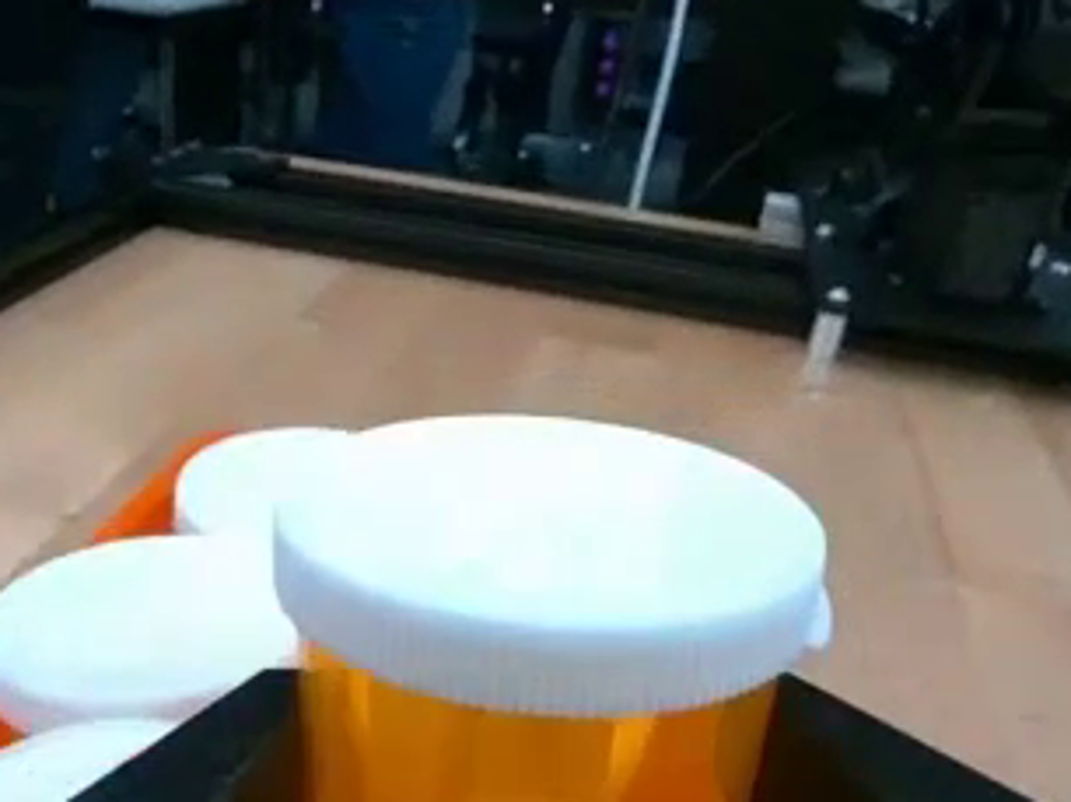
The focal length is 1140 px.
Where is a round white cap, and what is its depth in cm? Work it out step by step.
Position in the image: (540, 565)
Edges: (279, 540), (822, 592)
Apparent size = sqrt((822 - 279)**2 + (592 - 540)**2) = 545 px
True size ~ 4.4 cm
Distance = focal length * true size / apparent size = 1140 * 4.4 / 545 = 9.2 cm
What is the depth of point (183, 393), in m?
0.376
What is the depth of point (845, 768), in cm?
8.2
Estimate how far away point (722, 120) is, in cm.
79.4
